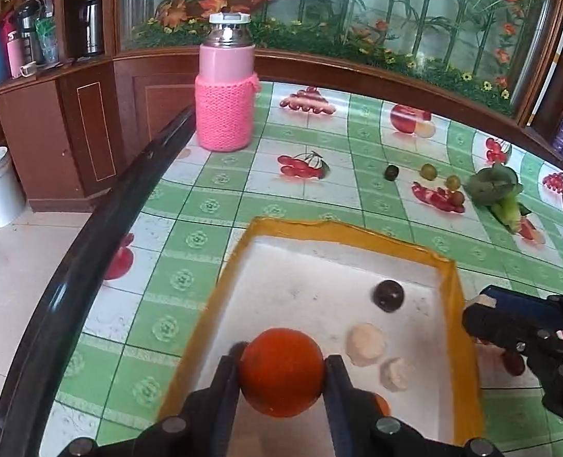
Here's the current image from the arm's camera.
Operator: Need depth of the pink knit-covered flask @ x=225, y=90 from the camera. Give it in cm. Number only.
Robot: 35.3
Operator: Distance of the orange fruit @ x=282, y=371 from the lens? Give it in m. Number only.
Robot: 0.101
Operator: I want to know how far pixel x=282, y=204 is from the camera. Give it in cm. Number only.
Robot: 34.6
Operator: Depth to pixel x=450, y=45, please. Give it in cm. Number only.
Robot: 105.3
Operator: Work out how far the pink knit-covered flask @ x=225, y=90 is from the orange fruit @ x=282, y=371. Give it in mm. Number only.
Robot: 339
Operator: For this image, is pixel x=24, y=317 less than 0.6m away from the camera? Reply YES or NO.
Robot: NO
